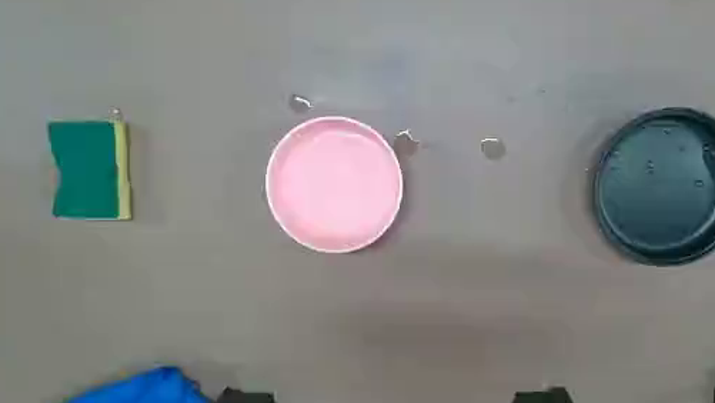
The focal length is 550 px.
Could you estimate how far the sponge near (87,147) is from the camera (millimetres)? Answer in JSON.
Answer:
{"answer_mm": 569}
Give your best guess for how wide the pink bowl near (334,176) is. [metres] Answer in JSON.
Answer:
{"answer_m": 0.133}
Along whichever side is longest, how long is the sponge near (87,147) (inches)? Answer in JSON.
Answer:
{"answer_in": 4.0}
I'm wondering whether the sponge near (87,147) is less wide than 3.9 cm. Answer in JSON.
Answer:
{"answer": false}
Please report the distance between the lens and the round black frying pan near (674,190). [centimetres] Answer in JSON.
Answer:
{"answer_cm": 59.3}
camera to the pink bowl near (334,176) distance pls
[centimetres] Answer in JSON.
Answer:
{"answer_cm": 57.4}
